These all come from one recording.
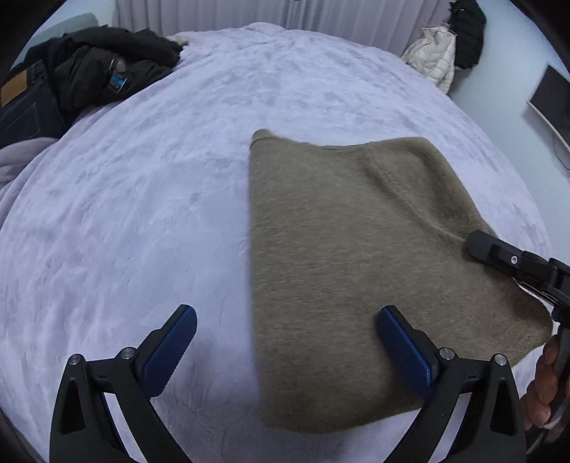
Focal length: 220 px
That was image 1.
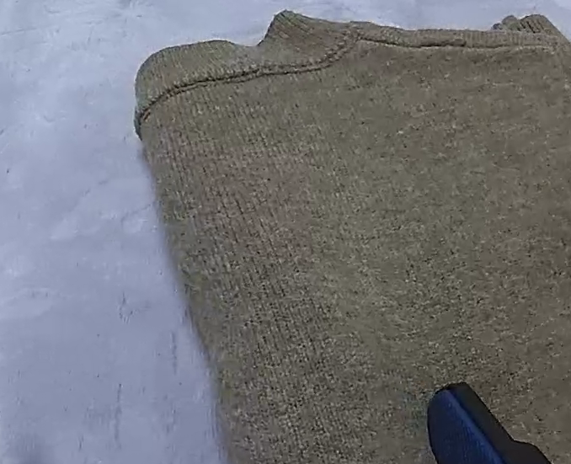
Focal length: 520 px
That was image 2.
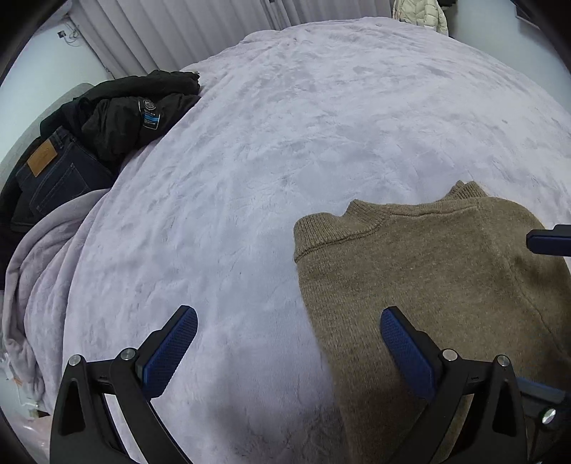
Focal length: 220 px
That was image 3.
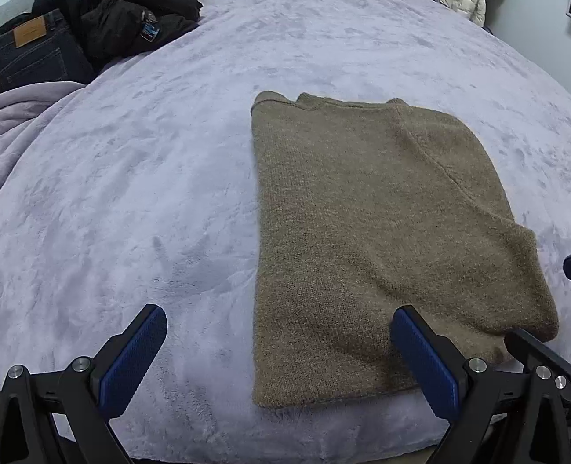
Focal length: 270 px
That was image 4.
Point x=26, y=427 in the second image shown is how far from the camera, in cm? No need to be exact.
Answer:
13 cm.
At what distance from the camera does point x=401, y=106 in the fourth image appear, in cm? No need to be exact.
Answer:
25 cm.
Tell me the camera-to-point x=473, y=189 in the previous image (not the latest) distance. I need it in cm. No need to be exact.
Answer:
14 cm.
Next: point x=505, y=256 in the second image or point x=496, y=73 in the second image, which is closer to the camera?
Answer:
Point x=505, y=256 in the second image.
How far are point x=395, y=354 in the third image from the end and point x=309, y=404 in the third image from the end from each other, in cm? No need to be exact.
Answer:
2 cm.
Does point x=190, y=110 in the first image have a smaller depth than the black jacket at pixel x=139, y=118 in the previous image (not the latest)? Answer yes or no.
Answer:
Yes.
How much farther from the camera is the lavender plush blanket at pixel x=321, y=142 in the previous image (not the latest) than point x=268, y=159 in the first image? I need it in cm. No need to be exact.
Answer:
3 cm.
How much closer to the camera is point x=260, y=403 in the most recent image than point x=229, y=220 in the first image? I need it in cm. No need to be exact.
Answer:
8 cm.
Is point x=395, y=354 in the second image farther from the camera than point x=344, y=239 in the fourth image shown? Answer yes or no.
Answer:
No.
